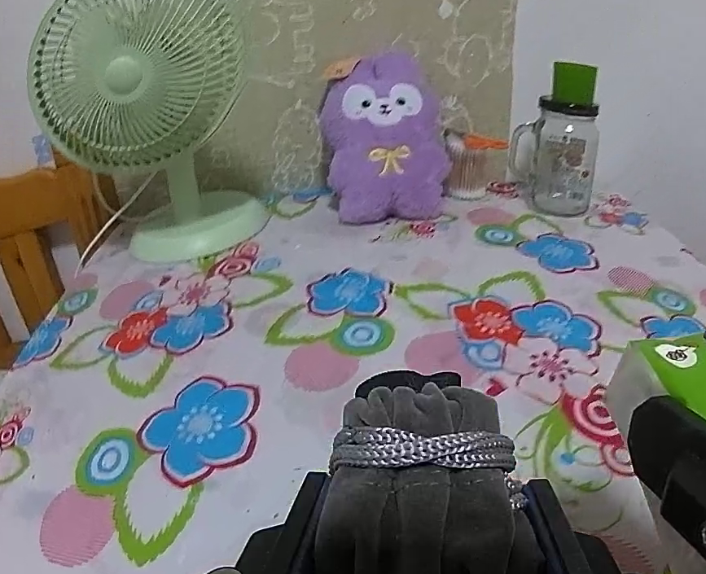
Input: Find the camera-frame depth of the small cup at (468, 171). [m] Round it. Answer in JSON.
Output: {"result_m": 0.60}
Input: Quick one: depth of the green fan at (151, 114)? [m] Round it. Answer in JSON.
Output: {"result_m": 0.41}
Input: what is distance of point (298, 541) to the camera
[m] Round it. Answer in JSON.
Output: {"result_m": 0.08}
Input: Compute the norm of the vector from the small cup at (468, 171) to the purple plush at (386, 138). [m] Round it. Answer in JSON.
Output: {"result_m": 0.12}
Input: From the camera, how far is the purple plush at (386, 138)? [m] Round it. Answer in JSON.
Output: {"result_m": 0.54}
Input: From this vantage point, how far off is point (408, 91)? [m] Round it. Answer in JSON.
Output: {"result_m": 0.56}
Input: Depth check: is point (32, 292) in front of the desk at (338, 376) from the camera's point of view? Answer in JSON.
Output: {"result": false}
